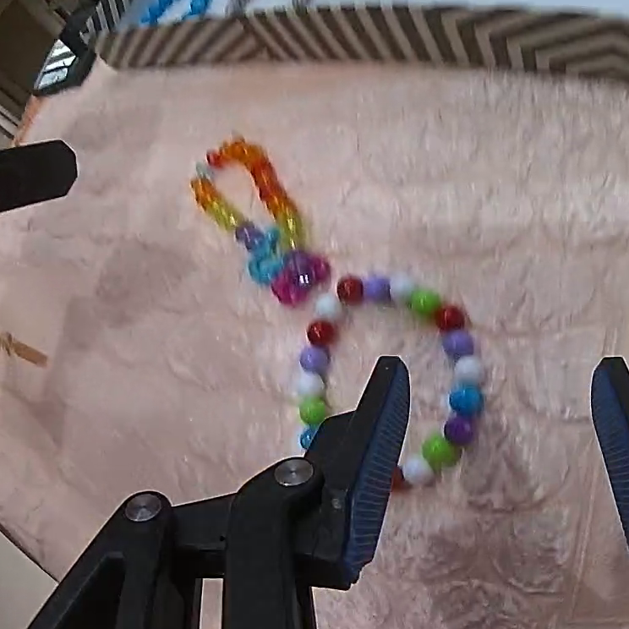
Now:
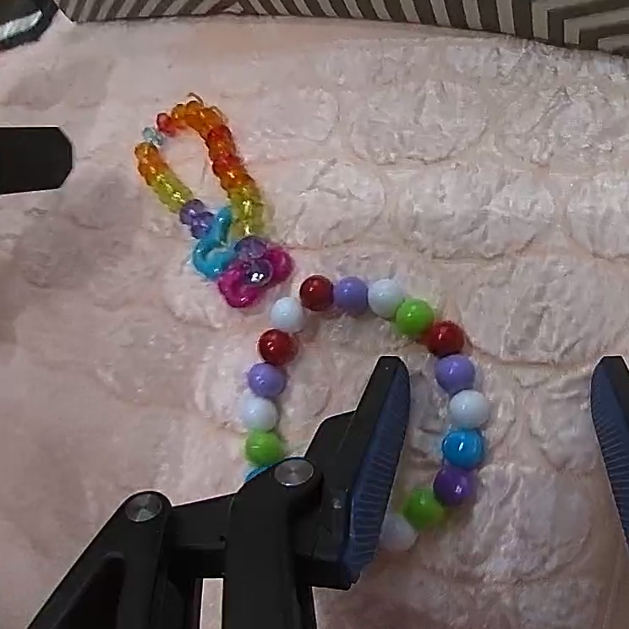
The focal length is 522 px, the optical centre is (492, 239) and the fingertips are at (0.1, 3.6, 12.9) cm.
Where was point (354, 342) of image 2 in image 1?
[381, 326]
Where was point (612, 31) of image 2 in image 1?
[575, 58]
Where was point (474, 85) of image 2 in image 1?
[466, 113]
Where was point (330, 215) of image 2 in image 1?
[358, 227]
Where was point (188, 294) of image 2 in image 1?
[247, 297]
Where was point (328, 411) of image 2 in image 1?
[358, 384]
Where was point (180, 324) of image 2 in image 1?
[241, 321]
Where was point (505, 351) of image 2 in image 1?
[497, 325]
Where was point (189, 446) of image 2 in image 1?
[254, 417]
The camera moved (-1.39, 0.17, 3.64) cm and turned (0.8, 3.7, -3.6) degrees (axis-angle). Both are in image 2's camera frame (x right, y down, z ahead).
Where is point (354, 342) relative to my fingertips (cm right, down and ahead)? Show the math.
Match in image 1: (381, 326)
Lens distortion: too large to triangulate
Depth ~ 12.8 cm
Right of the camera = (x - centre x) * depth / focal length = (354 - 492) * 12.8 / 522 = -3.4 cm
Down from the camera = (y - centre y) * depth / focal length = (342 - 239) * 12.8 / 522 = 2.5 cm
From the fingertips = (right, down, depth) - fingertips = (-3.4, 2.5, 12.8) - (0.1, 3.6, 12.9) = (-3.5, -1.1, -0.1) cm
Would the fingertips close on that exact spot? maybe
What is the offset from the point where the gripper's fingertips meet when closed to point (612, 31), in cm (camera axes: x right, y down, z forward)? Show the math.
Match in image 1: (575, 58)
Lens distortion: large, but it has little effect on this depth
With the camera's turn undone = (575, 58) rotated by (-0.8, -3.7, 3.6) degrees = (551, 72)
Shift in x = 551 - 612 = -61 px
Pixels from centre = 551 - 492 = 59 px
Depth = (focal length * move right - pixels from centre * move ahead) / shift = (522 * (-1.39) - 59 * 3.64) / (-61) = (-725.58 - 214.76) / (-61) = -940.34 / (-61) = 15.4 cm
Right of the camera ~ 3.8 cm
Down from the camera ~ -6.6 cm
From the fingertips = (right, down, depth) - fingertips = (3.8, -6.6, 15.4) - (0.1, 3.6, 12.9) = (3.7, -10.2, 2.5) cm
Would the fingertips close on that exact spot? no
